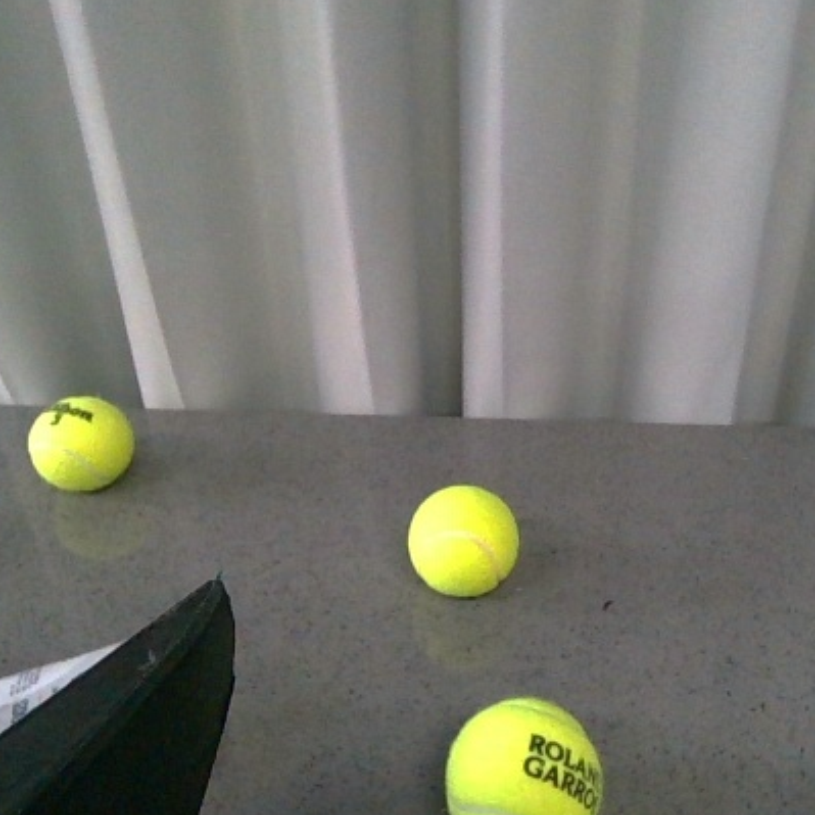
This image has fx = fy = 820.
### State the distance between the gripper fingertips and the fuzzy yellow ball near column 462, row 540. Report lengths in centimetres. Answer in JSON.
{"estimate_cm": 37.2}

